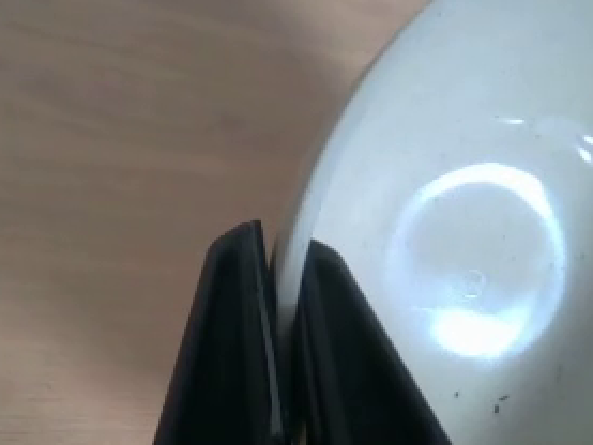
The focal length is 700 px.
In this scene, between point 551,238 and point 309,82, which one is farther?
point 309,82

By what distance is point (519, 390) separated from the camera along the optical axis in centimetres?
18.2

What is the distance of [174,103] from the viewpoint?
0.217 meters

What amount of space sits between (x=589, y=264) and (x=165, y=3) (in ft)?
0.489

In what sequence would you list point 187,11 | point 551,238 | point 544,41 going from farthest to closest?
point 187,11 → point 551,238 → point 544,41

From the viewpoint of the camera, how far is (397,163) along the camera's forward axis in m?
0.160

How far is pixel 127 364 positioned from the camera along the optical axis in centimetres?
17.9

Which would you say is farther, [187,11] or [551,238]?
[187,11]

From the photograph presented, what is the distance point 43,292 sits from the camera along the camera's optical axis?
0.573 ft

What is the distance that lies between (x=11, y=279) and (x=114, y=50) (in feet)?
0.263

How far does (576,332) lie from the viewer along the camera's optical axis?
0.609 ft

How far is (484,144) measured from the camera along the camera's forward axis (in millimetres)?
171

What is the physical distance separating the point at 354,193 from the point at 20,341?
0.090 metres

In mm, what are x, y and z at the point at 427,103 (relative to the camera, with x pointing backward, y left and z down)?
(-153, -27, -25)

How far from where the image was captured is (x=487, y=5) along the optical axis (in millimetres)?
139

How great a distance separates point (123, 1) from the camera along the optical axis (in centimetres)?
22.1

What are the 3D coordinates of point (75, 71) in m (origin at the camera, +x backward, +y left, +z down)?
(-0.203, 0.065, -0.044)

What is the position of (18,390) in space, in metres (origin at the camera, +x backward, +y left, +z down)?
(-0.163, 0.069, 0.041)

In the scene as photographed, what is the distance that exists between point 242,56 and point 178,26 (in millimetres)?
23

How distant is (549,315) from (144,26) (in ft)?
0.480

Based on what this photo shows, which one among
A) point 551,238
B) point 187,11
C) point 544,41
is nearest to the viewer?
point 544,41
